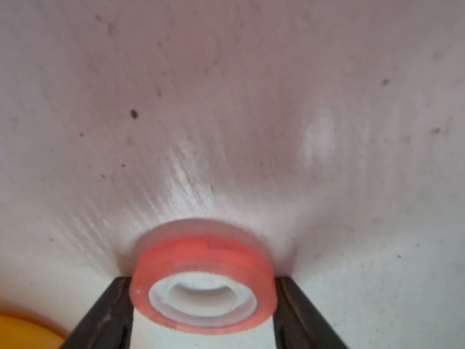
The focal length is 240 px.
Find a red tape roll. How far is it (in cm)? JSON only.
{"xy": [208, 251], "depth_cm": 7.8}
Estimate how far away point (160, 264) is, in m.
0.080
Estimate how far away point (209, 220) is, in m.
0.077
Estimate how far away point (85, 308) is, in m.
0.116
